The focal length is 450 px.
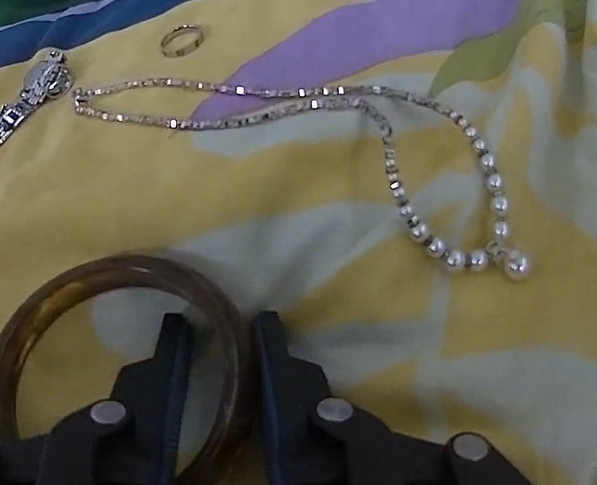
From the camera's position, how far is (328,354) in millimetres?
98

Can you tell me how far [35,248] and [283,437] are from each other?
100 millimetres

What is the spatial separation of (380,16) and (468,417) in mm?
151

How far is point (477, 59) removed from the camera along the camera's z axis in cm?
14.5

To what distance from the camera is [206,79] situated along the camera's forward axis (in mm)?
162

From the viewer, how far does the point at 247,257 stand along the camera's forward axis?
113 mm

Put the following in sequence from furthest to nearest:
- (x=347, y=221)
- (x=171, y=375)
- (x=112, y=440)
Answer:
(x=347, y=221) → (x=171, y=375) → (x=112, y=440)

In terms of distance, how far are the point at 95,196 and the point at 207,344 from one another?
66 millimetres

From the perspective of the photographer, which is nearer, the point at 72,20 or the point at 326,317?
the point at 326,317

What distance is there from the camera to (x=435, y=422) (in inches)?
3.41

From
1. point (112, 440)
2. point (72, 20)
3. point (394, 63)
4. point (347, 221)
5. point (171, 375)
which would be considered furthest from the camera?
point (72, 20)

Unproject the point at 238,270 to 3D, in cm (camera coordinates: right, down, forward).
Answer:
(-1.5, 0.7, 11.2)

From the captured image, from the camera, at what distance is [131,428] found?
0.240 ft

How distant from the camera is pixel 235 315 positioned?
103 millimetres

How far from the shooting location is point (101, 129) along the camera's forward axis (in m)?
0.15

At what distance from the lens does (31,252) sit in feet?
0.41

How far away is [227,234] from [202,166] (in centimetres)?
2.9

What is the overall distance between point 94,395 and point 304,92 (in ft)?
0.38

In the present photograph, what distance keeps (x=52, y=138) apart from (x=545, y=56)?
0.625ft

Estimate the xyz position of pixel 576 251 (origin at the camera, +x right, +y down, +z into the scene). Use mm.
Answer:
(71, 4, 98)

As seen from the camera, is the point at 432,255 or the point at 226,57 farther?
the point at 226,57

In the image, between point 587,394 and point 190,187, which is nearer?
point 587,394

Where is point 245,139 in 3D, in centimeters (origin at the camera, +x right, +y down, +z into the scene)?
(-1.6, -3.2, 13.8)
